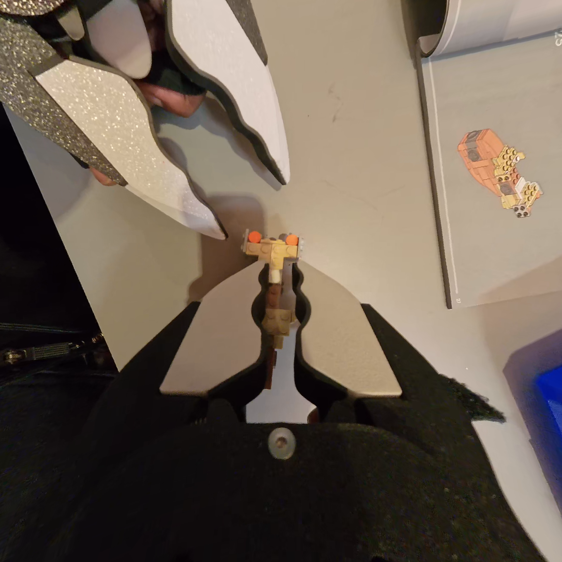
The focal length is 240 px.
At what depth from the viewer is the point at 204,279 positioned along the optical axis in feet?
0.600

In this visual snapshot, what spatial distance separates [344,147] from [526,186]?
0.138 metres

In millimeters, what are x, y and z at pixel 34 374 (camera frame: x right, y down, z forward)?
(-150, 57, 143)

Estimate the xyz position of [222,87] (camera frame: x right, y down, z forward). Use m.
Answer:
(-0.026, -0.088, 0.107)

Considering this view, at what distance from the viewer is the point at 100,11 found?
0.311 ft

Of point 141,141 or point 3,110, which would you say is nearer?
point 141,141

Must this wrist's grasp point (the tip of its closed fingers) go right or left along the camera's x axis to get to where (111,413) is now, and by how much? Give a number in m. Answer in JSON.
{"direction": "left", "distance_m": 0.042}

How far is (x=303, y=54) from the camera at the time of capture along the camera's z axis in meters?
0.170

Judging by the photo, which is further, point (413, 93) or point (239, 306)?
point (413, 93)

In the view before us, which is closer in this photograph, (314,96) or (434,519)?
(434,519)

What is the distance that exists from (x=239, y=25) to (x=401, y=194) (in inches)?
5.52

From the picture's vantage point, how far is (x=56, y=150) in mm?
174

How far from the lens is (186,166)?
0.176 meters

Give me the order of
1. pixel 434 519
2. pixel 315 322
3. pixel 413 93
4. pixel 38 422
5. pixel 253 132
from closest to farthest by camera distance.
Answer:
1. pixel 434 519
2. pixel 315 322
3. pixel 253 132
4. pixel 38 422
5. pixel 413 93

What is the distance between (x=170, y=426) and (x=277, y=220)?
5.89 inches

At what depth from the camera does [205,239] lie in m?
0.181

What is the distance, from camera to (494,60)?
167mm

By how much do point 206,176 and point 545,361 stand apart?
30.3 centimetres

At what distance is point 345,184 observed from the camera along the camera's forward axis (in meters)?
0.178

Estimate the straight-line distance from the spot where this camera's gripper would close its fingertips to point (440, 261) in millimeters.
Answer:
131

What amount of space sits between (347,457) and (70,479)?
0.183 ft

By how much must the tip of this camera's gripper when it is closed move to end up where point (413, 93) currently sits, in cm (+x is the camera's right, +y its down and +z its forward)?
(9.7, -12.7, 2.9)

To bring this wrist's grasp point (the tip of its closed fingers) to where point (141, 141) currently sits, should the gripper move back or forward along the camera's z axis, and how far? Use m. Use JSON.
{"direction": "back", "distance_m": 0.041}

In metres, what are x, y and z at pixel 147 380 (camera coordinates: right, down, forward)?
(-0.037, 0.028, 0.065)

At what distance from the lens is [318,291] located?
0.333ft

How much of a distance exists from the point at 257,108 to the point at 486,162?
0.172 m

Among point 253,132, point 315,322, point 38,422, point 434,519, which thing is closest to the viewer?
point 434,519
